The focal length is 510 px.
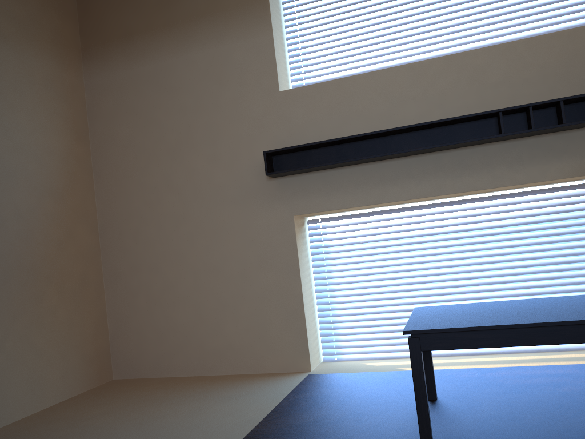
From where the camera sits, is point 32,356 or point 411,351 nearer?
point 411,351

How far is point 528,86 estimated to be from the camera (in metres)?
3.98

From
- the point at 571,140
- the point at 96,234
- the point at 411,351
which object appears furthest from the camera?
the point at 96,234

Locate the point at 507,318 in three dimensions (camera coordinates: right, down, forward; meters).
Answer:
(1.12, 0.44, 2.64)

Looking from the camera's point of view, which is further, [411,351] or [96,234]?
[96,234]

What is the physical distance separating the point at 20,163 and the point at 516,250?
4.30m

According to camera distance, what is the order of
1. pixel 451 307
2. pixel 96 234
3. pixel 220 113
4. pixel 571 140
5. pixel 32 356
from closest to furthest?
1. pixel 451 307
2. pixel 571 140
3. pixel 32 356
4. pixel 220 113
5. pixel 96 234

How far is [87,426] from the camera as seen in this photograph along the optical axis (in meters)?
3.63

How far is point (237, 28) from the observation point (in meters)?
4.73

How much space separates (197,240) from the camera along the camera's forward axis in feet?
15.9

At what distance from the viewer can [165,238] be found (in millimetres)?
4951

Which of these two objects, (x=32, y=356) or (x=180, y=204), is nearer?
(x=32, y=356)

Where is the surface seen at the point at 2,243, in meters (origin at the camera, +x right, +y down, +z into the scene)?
(-2.32, 0.09, 4.06)

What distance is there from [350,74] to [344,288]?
2016 mm

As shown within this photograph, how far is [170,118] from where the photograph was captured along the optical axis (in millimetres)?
4940

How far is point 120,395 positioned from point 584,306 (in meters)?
3.66

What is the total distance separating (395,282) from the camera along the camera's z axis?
15.2ft

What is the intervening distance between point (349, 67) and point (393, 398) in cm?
299

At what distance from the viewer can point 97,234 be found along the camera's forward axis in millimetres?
5158

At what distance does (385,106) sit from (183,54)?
205cm

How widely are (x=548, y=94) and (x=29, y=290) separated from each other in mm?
4491

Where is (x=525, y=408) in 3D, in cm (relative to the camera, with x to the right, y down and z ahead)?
(137, 104, 298)

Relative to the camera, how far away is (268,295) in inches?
182
